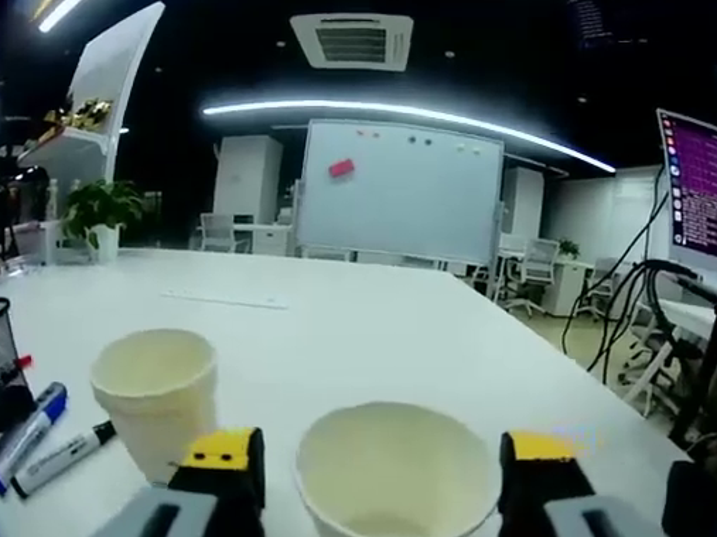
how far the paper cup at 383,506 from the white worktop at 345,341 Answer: Estimated: 28.4 centimetres.
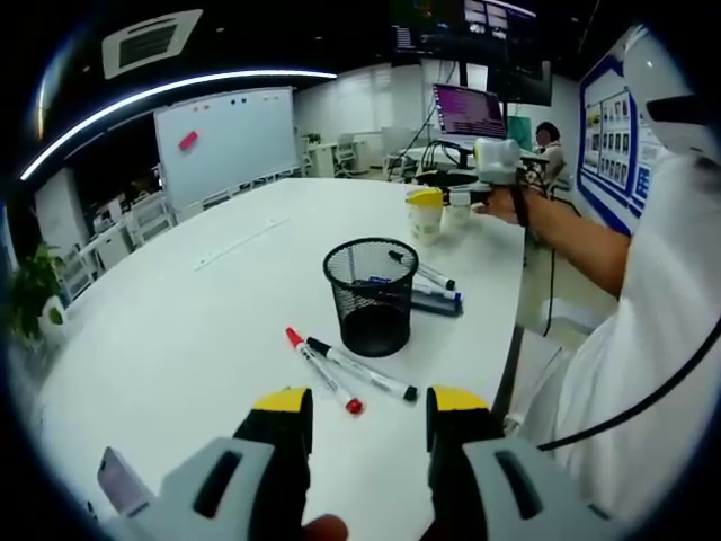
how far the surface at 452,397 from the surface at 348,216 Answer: Estimated: 55.5 centimetres.
